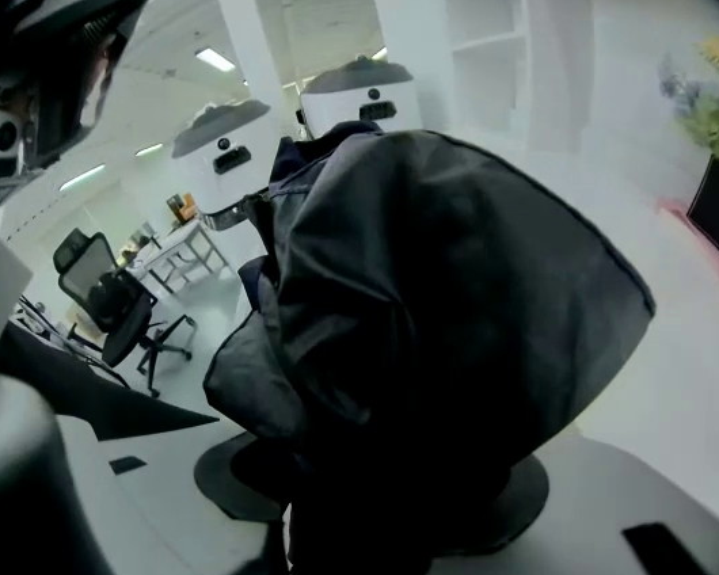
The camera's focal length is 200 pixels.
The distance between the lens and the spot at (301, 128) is 38 inches.
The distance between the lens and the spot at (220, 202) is 34 inches.
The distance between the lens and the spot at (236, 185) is 33 inches.
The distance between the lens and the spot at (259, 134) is 29 inches.
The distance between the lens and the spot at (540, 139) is 12 inches.
